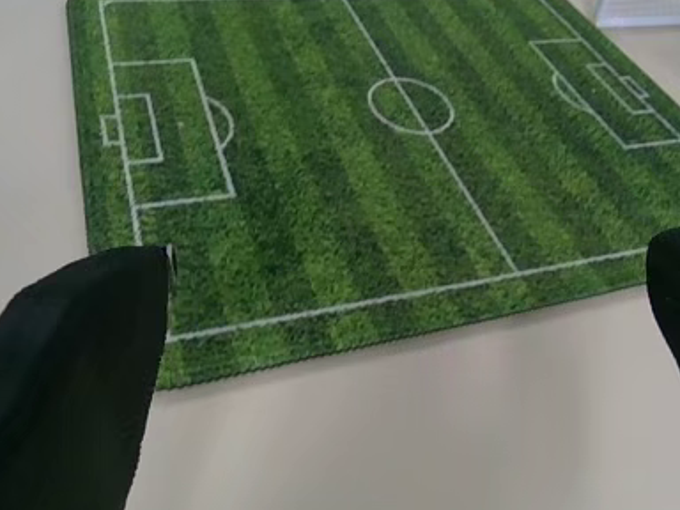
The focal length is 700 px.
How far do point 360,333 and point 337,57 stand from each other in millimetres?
136

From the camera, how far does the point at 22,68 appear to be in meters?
0.25

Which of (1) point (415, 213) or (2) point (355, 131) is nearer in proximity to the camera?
(1) point (415, 213)

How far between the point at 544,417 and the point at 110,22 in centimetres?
21.7

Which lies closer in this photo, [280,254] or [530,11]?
[280,254]

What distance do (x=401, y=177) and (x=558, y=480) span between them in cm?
10.7

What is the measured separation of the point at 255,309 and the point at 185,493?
5.0 centimetres

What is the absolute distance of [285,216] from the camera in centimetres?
21.1

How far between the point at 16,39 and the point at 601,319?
227 mm

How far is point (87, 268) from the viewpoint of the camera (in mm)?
84

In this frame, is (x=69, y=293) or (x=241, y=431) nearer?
(x=69, y=293)

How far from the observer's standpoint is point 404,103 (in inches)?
10.24

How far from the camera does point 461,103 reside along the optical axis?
0.868 ft

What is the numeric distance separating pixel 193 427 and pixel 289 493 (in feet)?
0.09

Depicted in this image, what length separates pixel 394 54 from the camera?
11.15 inches

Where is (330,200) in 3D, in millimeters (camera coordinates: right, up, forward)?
(-3, 17, 218)

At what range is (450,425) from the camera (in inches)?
6.66

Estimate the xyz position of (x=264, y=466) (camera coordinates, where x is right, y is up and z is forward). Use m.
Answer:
(-0.016, -0.046, 0.158)

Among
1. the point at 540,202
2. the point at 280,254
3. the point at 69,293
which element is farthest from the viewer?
the point at 540,202

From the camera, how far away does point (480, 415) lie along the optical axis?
0.17 meters

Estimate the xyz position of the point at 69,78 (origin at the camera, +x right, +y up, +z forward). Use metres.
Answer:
(-0.095, 0.062, 0.249)

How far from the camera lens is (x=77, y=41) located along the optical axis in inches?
10.34

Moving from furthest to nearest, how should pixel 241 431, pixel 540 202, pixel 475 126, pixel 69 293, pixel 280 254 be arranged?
pixel 475 126 > pixel 540 202 > pixel 280 254 > pixel 241 431 > pixel 69 293
